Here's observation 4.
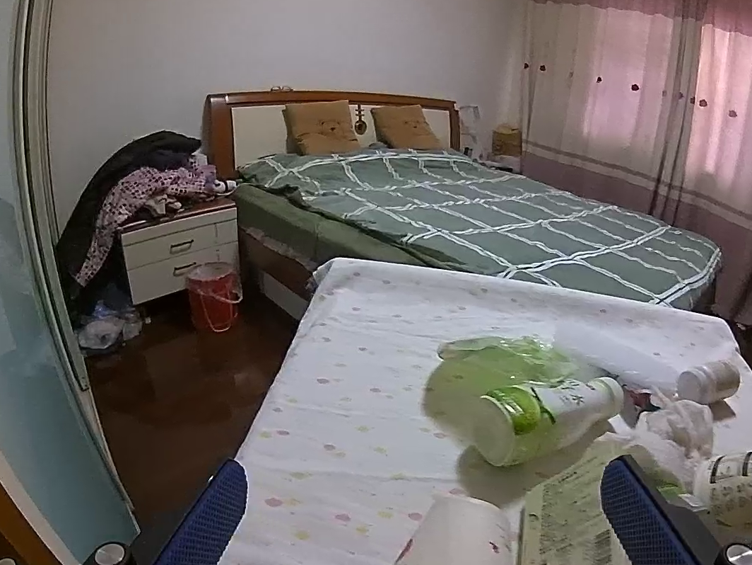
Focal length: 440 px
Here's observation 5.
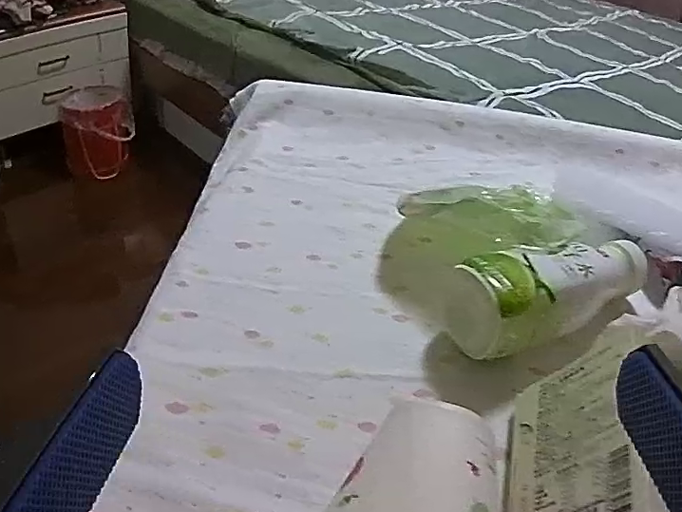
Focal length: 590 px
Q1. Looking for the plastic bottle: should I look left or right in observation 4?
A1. right

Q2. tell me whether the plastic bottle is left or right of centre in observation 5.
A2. right

